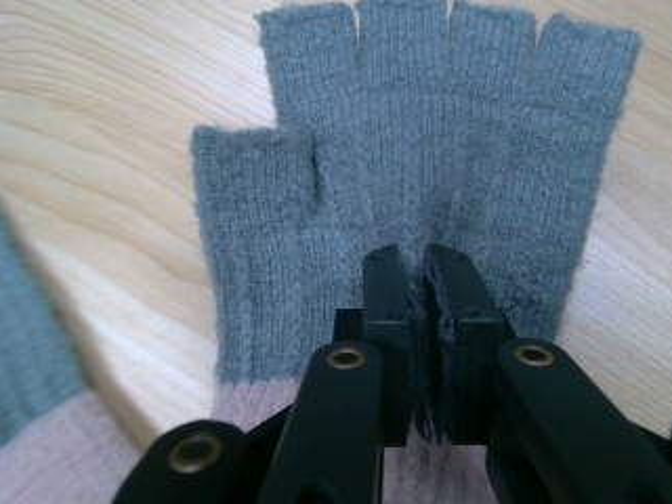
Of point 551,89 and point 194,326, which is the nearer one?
point 551,89

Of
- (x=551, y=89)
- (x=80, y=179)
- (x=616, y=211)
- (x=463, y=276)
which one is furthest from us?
(x=80, y=179)

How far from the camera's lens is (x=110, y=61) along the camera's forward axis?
0.218 meters

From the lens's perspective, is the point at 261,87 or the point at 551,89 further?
the point at 261,87

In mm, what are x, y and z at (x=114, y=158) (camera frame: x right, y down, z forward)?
(-95, -41, 206)

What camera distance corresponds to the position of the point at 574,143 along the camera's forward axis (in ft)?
0.379

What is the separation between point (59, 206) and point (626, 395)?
9.44 inches

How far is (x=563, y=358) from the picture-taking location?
0.066 meters

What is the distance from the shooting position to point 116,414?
181 millimetres

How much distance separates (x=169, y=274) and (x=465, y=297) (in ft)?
0.468

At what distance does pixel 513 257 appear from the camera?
0.127 metres

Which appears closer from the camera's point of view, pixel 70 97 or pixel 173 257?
pixel 173 257

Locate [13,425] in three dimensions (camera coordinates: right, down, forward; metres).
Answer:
(-0.119, 0.064, 0.179)

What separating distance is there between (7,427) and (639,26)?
0.304 m

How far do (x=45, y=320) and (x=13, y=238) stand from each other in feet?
0.137

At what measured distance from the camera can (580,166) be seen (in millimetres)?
117

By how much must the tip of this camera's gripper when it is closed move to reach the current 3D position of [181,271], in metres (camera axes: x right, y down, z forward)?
(-0.080, 0.002, 0.079)

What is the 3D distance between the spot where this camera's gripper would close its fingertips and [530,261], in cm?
4.0

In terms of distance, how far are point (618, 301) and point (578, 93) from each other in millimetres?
92

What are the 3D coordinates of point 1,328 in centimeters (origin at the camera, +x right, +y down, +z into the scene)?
(-12.9, 3.0, 18.8)

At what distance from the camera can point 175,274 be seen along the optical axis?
0.191 metres

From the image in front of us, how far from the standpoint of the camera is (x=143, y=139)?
20.7cm

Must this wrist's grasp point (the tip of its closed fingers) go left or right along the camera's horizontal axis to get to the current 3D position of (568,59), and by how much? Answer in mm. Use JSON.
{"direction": "right", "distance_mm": 41}

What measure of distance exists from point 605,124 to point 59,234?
0.207 metres

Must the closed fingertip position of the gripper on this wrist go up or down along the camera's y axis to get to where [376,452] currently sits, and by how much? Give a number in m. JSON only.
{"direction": "down", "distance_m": 0.016}

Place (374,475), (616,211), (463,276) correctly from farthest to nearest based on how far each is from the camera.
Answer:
(616,211)
(463,276)
(374,475)

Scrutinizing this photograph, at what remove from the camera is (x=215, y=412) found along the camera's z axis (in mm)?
164
